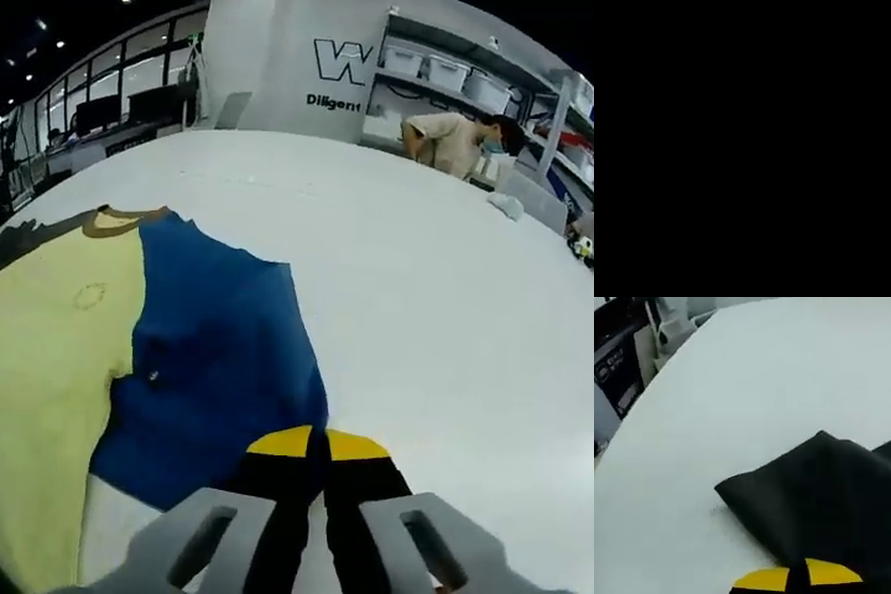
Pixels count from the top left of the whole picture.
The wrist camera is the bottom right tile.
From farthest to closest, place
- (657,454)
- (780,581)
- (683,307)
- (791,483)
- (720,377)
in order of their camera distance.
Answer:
(683,307) → (720,377) → (657,454) → (791,483) → (780,581)

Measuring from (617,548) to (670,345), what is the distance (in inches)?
82.02

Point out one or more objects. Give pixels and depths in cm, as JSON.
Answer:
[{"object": "dark grey sleeve panel", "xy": [868, 509], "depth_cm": 11.8}, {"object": "white table", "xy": [792, 362], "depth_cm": 30.0}]

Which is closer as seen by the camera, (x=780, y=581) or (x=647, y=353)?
(x=780, y=581)

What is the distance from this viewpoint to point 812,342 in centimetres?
34.5

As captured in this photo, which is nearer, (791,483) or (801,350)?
(791,483)

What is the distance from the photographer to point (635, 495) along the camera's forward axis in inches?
7.82

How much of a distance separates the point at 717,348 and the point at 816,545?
0.401m

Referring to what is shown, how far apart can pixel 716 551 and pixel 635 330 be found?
2.257 metres

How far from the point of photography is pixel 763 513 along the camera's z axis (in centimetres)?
13.4

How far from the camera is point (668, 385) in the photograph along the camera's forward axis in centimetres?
35.2

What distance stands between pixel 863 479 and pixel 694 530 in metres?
0.121

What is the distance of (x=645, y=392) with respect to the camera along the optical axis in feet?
1.202

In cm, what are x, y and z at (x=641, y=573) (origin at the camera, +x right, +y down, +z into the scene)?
(-8.0, 9.1, 14.1)

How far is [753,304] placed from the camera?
74.9cm

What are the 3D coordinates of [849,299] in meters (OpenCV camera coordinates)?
(0.330, -0.505, 0.607)

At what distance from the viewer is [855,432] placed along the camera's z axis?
18.1cm

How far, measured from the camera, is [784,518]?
0.132 m
